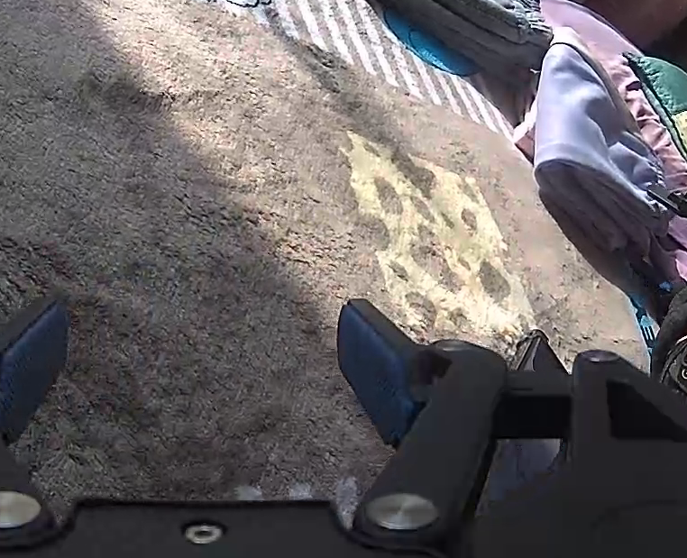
The depth of pixel (x=363, y=466) is 283 mm.
In this image, the depth of pixel (x=334, y=34) is roughly 461 mm.
Looking through the camera, pixel (x=552, y=400) is about 100 mm away.
Between pixel (x=32, y=464) and pixel (x=67, y=277), the one closer to the camera is pixel (x=32, y=464).
